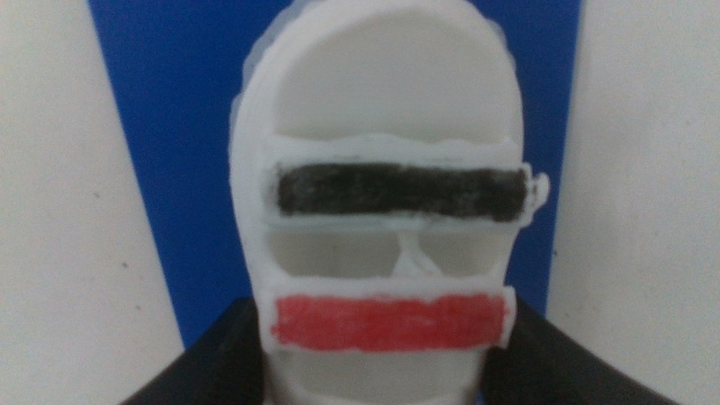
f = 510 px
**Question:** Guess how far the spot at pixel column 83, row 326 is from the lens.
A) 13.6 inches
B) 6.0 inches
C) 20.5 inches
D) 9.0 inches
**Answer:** B)

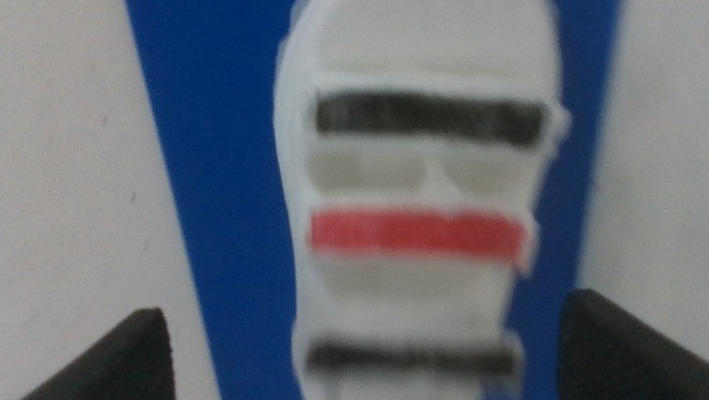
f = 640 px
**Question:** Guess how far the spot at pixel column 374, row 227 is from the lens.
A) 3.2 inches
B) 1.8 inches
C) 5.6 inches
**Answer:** C)

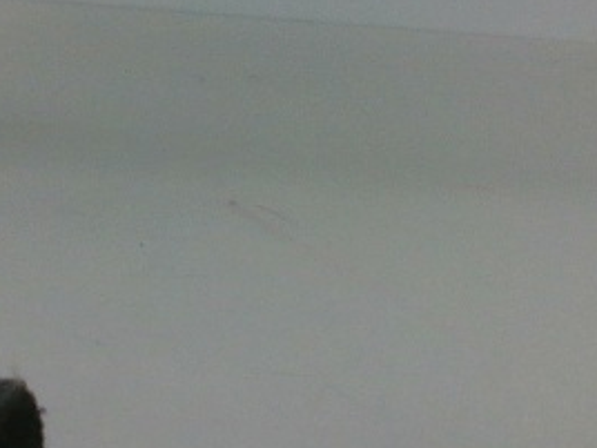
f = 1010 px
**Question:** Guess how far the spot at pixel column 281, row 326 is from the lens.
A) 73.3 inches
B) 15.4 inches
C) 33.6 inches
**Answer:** B)

